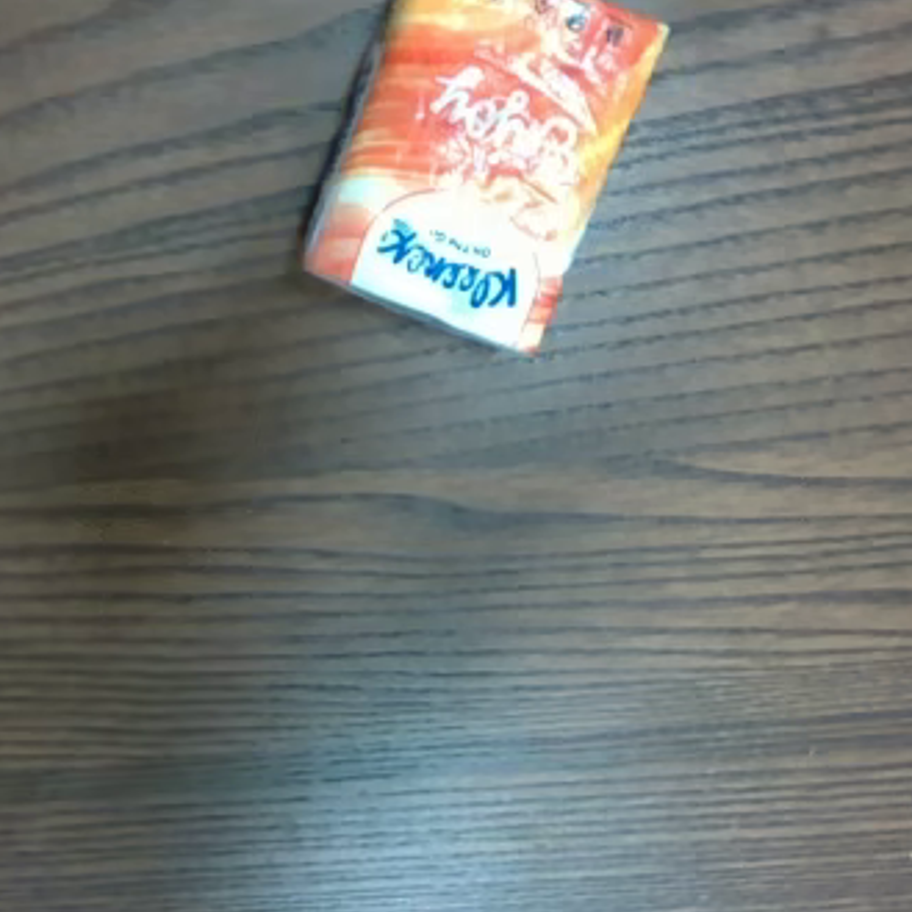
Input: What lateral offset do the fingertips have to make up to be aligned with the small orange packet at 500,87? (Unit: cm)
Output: 1.4cm to the right
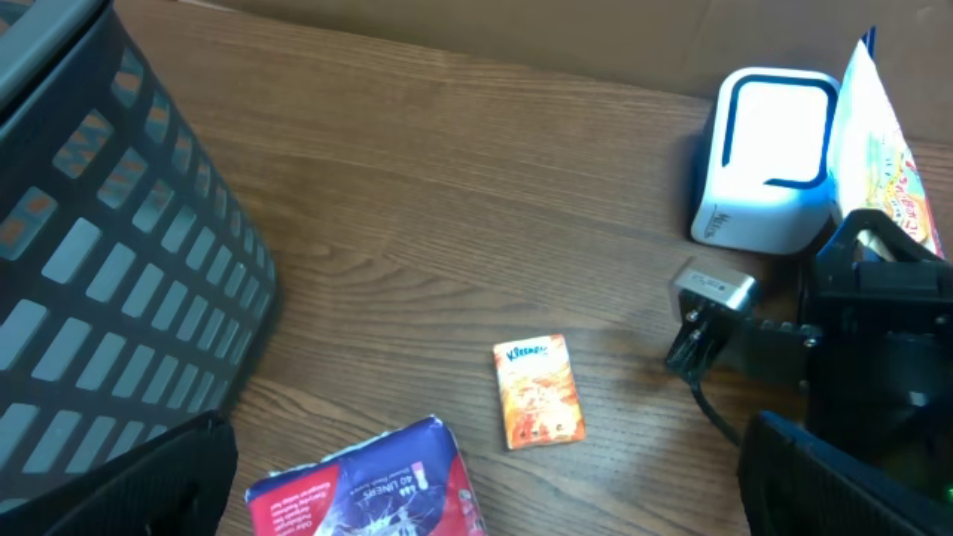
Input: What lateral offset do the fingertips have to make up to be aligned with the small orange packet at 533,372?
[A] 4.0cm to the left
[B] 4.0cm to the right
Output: B
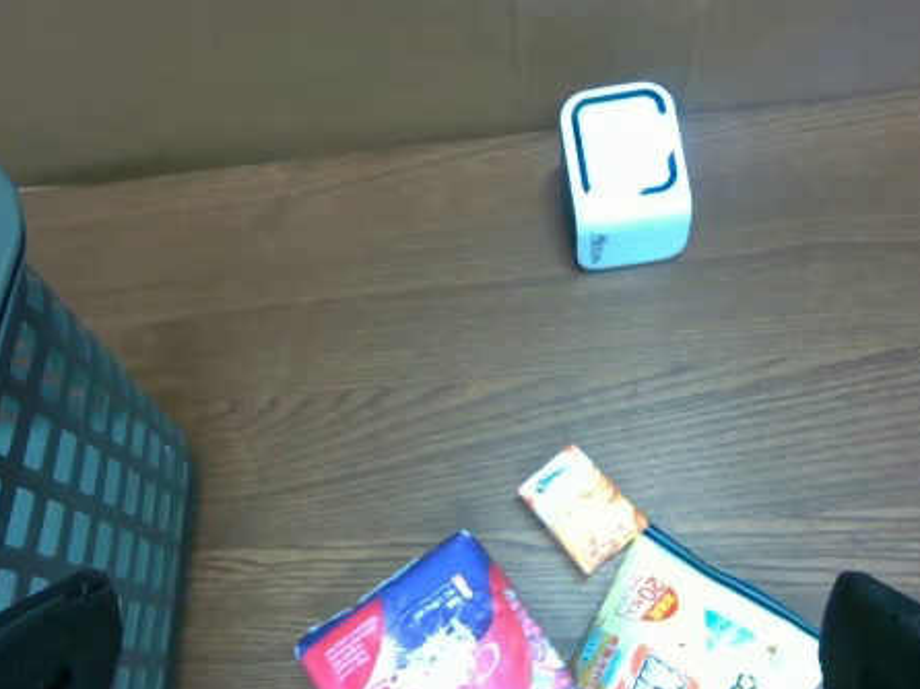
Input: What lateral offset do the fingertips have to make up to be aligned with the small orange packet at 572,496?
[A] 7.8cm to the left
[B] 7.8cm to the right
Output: B
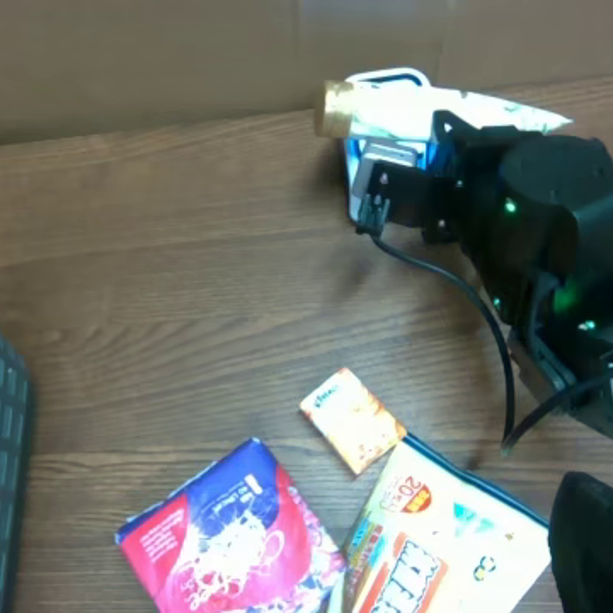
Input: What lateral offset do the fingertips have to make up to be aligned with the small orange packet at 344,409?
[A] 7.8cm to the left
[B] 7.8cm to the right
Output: B
